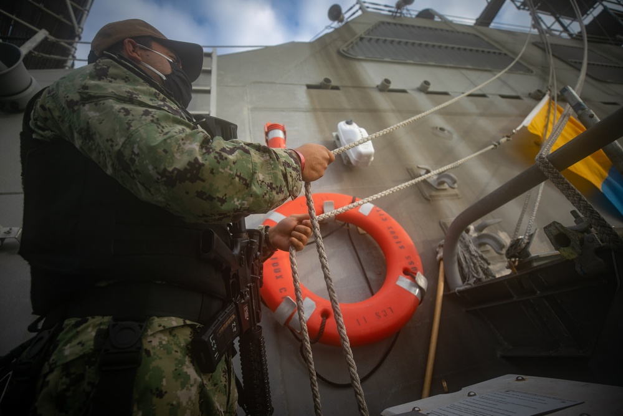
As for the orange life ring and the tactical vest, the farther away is the orange life ring.
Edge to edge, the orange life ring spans sixty-eight centimetres.
